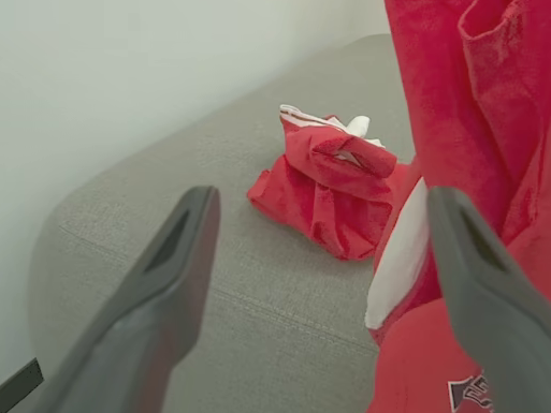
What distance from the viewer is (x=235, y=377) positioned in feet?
1.525

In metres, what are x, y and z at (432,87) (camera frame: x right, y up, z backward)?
(0.066, 0.049, -0.210)

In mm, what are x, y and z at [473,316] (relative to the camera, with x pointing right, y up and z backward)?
(31, -18, -83)

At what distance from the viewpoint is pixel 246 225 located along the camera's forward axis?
0.502 m

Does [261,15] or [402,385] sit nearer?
[402,385]

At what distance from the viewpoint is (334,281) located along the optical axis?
1.471 ft

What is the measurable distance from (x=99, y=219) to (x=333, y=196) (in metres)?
0.244

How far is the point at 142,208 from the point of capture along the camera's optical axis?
540 millimetres

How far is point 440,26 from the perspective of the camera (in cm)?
19.7

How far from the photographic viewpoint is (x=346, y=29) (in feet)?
4.346

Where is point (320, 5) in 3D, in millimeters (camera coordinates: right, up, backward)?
(102, 459, -1149)

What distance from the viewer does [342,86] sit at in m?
0.848

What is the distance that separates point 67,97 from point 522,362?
25.79 inches

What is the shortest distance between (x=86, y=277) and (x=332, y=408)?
259 millimetres

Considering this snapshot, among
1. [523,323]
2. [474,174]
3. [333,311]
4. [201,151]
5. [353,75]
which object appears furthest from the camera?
[353,75]

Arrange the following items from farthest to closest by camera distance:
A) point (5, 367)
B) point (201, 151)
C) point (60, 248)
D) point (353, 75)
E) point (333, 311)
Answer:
point (353, 75) > point (5, 367) > point (201, 151) > point (60, 248) > point (333, 311)

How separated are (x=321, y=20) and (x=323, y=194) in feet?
2.813

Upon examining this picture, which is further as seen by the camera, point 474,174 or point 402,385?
point 402,385

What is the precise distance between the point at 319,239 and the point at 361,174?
0.221 feet

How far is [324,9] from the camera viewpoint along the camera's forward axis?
3.863 feet

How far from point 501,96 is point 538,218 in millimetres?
51

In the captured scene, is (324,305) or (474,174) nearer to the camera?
(474,174)

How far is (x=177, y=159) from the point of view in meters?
0.611
